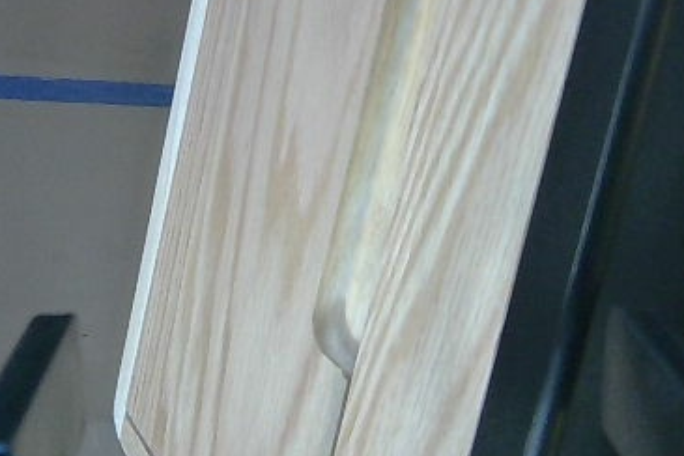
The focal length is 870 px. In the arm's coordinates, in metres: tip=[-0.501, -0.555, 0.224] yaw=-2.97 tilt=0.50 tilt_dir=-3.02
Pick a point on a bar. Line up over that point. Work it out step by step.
Bar: at (619, 150)
Where the gripper would land: (54, 112)
Offset right in the picture: about 0.029 m
Offset up in the picture: about 0.039 m, ignoring height (the point only appears below the landing spot because of the viewpoint)
Picture right, in the arm's axes = (cos(yaw), sin(yaw)) = (cos(-2.97), sin(-2.97)) = (-0.985, -0.171)
Picture up, in the arm's axes = (-sin(yaw), cos(yaw)) = (0.171, -0.985)
Move = offset right * picture right + offset up * picture up = 0.029 * (-0.985, -0.171) + 0.039 * (0.171, -0.985) = (-0.022, -0.043) m
Target = tip + move = (-0.501, -0.555) + (-0.022, -0.043) = (-0.523, -0.598) m
Distance to move = sqrt((-0.022)^2 + (-0.043)^2) = 0.048 m
Lined up to begin with (within 0.02 m)? 0.048 >= 0.02, so no
